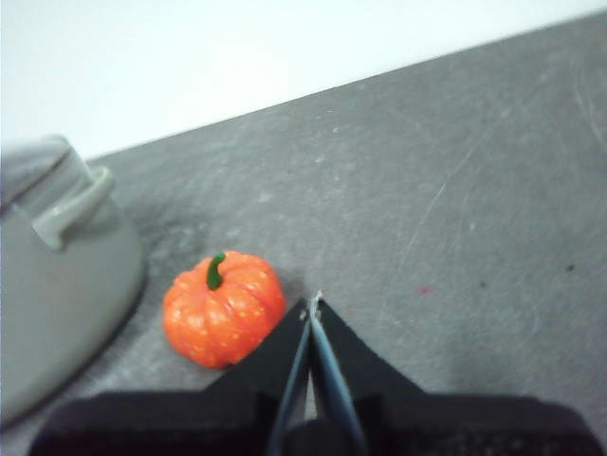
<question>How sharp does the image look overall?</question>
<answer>The image is rather soft and slightly blurry.</answer>
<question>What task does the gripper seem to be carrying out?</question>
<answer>Reaching for a toy pumpkin</answer>
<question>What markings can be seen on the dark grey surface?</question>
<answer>Pale scratches and small specks</answer>
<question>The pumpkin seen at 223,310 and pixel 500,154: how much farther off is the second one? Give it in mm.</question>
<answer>Approximately 129 mm.</answer>
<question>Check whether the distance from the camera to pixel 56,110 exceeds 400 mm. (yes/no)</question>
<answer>Yes.</answer>
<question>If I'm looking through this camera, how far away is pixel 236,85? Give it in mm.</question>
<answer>Approximately 760 mm.</answer>
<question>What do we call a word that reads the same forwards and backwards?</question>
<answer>A word that reads the same in both directions is called a palindrome.</answer>
